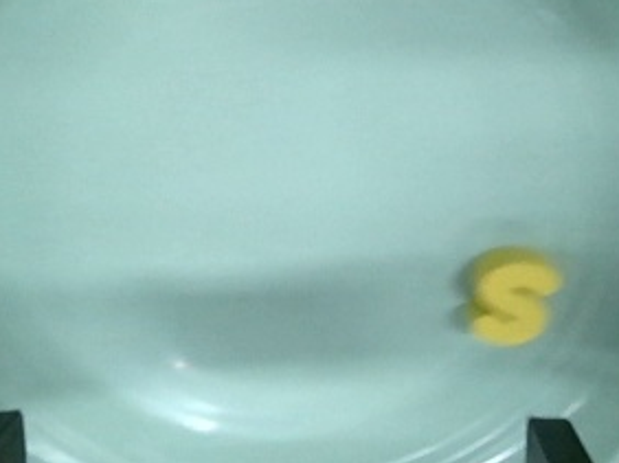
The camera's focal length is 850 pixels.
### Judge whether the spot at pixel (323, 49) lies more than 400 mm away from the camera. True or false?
False.

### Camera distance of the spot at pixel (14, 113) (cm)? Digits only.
19.3

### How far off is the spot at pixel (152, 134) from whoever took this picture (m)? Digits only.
0.197

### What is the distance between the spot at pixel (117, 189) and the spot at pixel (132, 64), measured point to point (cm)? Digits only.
3.2

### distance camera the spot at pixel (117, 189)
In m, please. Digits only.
0.204

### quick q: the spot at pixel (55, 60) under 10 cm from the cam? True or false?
False.

